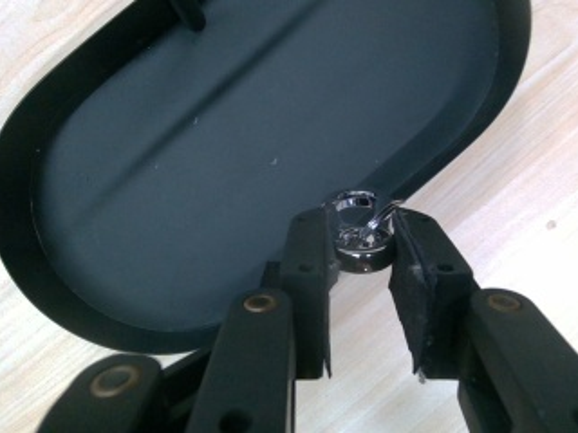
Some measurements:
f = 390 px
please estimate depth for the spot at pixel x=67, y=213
Approx. 0.225 m.
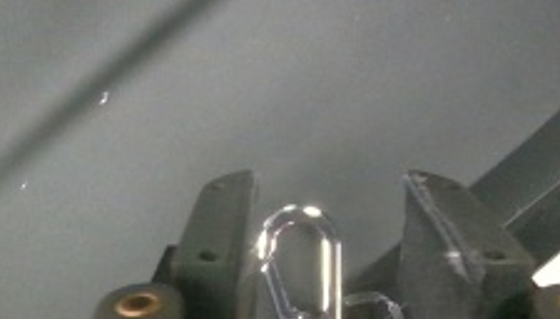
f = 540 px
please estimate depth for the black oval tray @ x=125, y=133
Approx. 0.153 m.
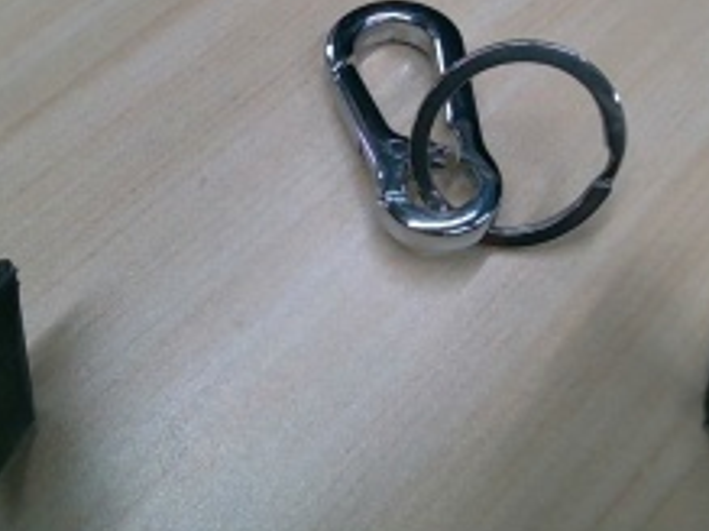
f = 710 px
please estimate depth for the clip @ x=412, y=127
Approx. 0.110 m.
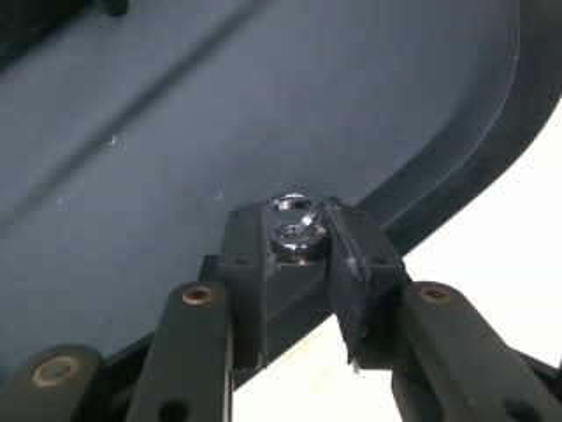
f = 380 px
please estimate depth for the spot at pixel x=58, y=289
Approx. 0.154 m.
